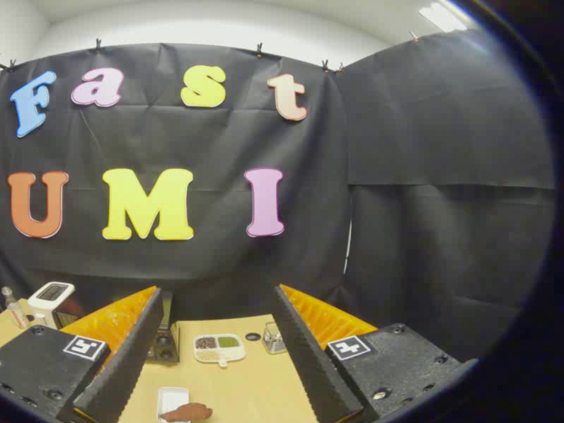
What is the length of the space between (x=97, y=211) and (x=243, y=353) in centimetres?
77.2

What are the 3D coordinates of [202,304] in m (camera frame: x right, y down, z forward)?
(-0.297, 0.442, 0.817)

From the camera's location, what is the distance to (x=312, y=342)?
3.32 inches

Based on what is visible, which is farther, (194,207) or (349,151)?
(349,151)

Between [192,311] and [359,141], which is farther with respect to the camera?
[359,141]

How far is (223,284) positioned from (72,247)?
638 mm

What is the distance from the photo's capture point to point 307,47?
40.01 inches

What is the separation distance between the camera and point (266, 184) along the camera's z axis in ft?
2.894

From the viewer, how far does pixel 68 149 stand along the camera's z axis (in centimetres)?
54.8

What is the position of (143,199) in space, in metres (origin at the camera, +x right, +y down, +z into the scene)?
(-0.501, -0.046, 0.720)

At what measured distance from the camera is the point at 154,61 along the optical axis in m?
0.655

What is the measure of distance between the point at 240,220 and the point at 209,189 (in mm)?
179

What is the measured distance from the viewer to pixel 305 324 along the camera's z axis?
101mm

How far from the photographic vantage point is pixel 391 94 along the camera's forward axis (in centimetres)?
82.2

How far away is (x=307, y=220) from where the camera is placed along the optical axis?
988mm

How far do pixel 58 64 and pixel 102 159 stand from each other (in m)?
0.734

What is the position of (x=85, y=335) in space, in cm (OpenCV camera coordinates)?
(-7.9, 6.8, 5.6)

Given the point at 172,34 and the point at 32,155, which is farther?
the point at 172,34

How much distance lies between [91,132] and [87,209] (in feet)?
1.153

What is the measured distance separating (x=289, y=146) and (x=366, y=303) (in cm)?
89.3

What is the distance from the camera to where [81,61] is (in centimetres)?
48.8
